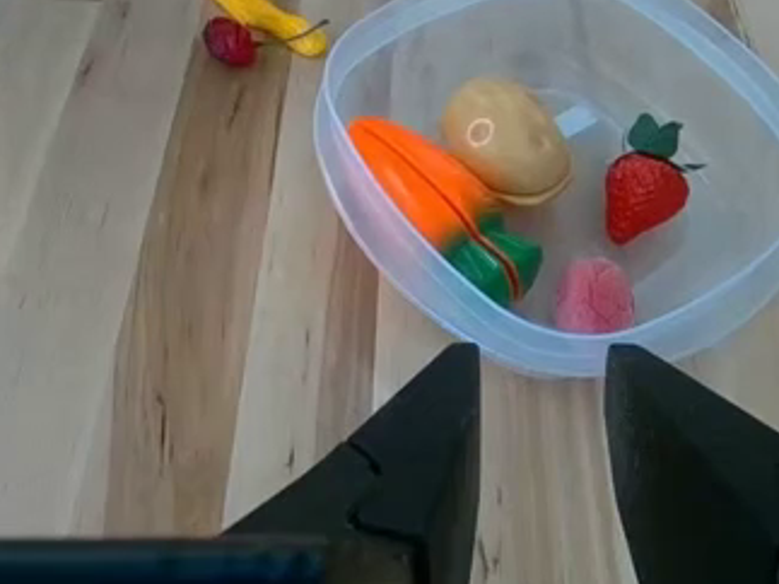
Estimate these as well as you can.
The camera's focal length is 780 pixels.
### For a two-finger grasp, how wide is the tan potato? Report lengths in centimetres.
Around 3.6 cm, I'd say.

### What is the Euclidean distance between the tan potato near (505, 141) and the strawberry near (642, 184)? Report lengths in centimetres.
About 5.4 cm, straight-line.

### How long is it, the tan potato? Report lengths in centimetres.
5.6 cm end to end.

